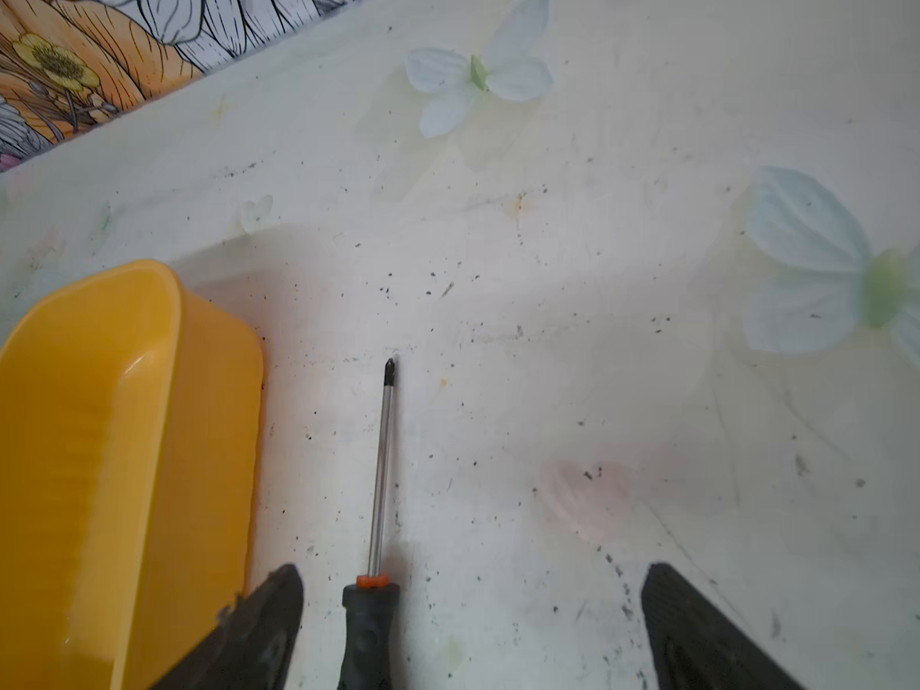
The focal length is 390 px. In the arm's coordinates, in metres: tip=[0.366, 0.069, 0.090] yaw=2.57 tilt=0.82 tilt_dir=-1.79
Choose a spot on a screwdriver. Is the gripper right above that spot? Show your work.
Screwdriver: pixel (371, 597)
Where the gripper would land: (543, 534)
Gap right in the picture ≈ -0.074 m
Gap up in the picture ≈ -0.027 m
Picture right, in the arm's axes = (cos(yaw), sin(yaw)) = (cos(2.57), sin(2.57)) = (-0.841, 0.541)
Picture up, in the arm's axes = (-sin(yaw), cos(yaw)) = (-0.541, -0.841)
Move = gap right × picture right + gap up × picture up = -0.074 × (-0.841, 0.541) + (-0.027) × (-0.541, -0.841) = (0.077, -0.017) m
New position = tip + move = (0.366, 0.069) + (0.077, -0.017) = (0.443, 0.052) m
Length of the move = √(0.077² + (-0.017)²) = 0.079 m
Lined up (within 0.02 m)? 0.079 ≥ 0.02, so no
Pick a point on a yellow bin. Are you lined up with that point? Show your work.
Yellow bin: pixel (91, 556)
Where the gripper would land: (543, 534)
Gap right in the picture ≈ -0.293 m
Gap up in the picture ≈ -0.025 m
Picture right, in the arm's axes = (cos(yaw), sin(yaw)) = (cos(2.57), sin(2.57)) = (-0.841, 0.541)
Picture up, in the arm's axes = (-sin(yaw), cos(yaw)) = (-0.541, -0.841)
Move = gap right × picture right + gap up × picture up = -0.293 × (-0.841, 0.541) + (-0.025) × (-0.541, -0.841) = (0.260, -0.137) m
New position = tip + move = (0.366, 0.069) + (0.260, -0.137) = (0.626, -0.068) m
Length of the move = √(0.260² + (-0.137)²) = 0.294 m
Lined up (within 0.02 m)? 0.294 ≥ 0.02, so no
